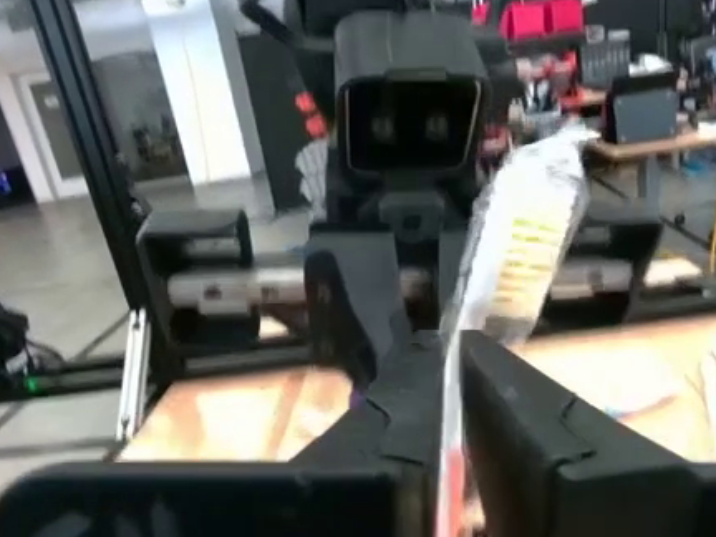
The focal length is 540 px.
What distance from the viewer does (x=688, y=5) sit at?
406.7 cm

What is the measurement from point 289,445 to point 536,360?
0.290m

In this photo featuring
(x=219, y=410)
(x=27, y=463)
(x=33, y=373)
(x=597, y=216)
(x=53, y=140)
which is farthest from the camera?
(x=53, y=140)

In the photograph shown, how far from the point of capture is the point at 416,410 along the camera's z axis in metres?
0.070

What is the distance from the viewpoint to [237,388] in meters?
0.680

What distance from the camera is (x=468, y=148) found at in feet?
0.623

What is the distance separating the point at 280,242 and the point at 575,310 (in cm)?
404.0

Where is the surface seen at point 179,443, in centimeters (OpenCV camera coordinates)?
(-19.2, 19.0, 59.6)

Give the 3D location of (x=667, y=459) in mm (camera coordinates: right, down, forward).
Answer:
(33, 21, 55)

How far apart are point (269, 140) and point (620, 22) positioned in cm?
306.7

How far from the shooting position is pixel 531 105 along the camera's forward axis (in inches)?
81.51

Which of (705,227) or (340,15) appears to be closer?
(340,15)

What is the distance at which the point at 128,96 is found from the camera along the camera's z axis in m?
5.089

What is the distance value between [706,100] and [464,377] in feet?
9.220

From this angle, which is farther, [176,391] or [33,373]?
[33,373]

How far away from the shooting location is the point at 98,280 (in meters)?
3.991

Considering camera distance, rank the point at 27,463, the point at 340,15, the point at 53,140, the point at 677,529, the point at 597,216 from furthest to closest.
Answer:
the point at 53,140, the point at 27,463, the point at 340,15, the point at 597,216, the point at 677,529

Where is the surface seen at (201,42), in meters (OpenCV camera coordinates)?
(-1.430, -2.073, 4.950)

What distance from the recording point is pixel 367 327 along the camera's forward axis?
165 millimetres

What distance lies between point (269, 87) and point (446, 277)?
15.218 feet

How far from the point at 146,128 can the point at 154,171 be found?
15.96 inches

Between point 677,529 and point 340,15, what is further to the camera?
point 340,15

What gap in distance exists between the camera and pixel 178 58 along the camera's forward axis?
16.370ft
